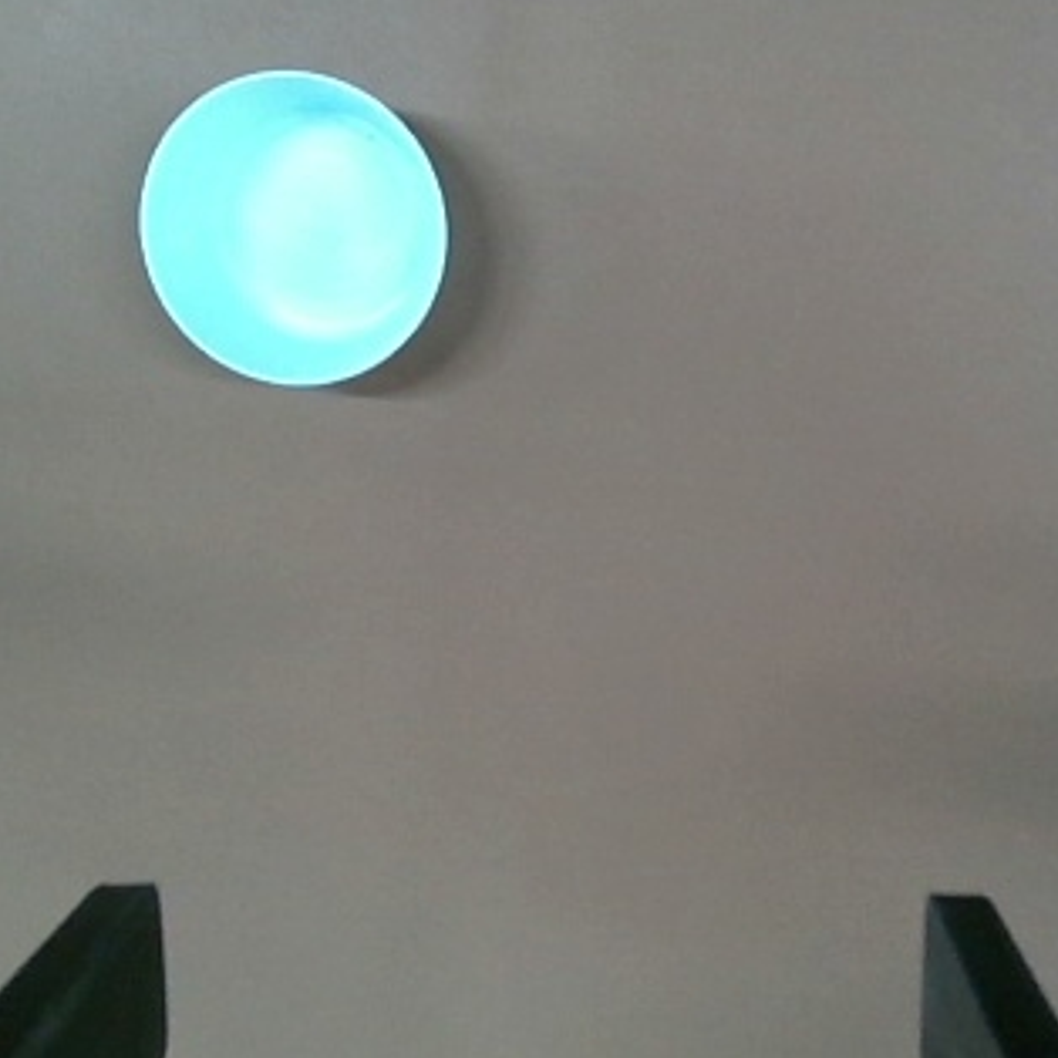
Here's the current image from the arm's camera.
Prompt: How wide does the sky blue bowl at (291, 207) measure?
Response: 4.6 inches

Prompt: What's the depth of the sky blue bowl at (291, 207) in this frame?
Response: 21.0 inches

